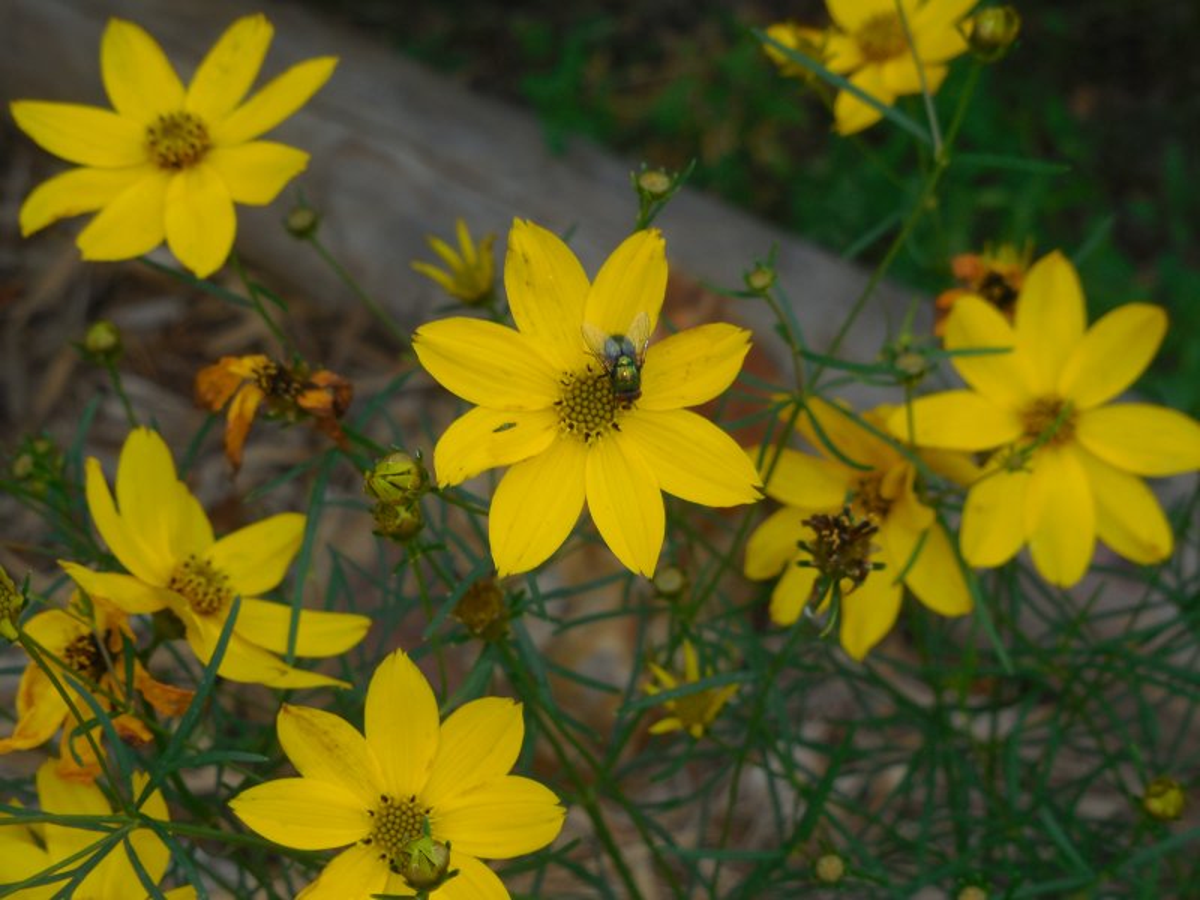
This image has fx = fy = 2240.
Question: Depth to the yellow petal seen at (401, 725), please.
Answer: about 28.8 centimeters

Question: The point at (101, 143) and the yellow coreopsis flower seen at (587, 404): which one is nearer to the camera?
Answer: the yellow coreopsis flower seen at (587, 404)

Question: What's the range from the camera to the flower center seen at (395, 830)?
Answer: about 28.9 centimeters

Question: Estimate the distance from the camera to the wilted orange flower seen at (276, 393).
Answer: about 31.6 centimeters

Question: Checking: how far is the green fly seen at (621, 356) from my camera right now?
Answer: about 29.0 centimeters

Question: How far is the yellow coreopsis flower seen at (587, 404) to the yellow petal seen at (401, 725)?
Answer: about 5.0 centimeters

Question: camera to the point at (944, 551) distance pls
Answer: about 33.9 centimeters

